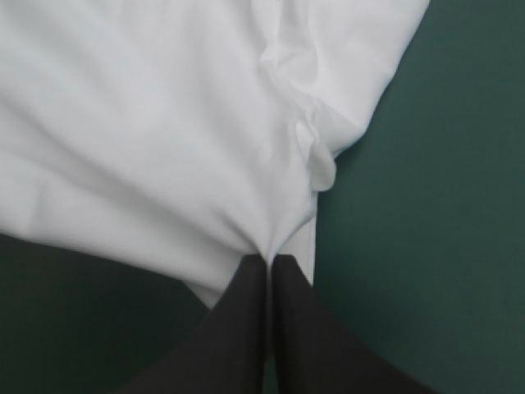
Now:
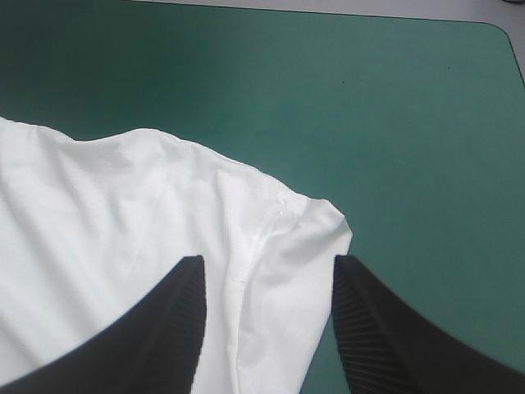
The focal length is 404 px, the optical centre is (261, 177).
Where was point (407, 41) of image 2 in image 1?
out of view
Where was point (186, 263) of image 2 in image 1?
on the gripper
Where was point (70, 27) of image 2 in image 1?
out of view
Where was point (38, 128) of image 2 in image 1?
out of view
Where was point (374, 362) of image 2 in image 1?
on the gripper
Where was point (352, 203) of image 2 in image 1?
out of view
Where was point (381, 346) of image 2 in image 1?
on the gripper
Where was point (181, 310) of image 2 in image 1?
on the gripper
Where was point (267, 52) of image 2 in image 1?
out of view
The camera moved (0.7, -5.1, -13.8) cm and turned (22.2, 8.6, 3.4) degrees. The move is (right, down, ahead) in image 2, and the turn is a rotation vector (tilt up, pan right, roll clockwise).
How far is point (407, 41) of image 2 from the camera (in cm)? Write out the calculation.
In image 1: out of view, so can't triangulate
Estimated depth ≈ 57.2 cm
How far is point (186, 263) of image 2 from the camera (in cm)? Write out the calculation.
In image 1: it moves with the camera, so can't triangulate
Estimated depth ≈ 11.2 cm
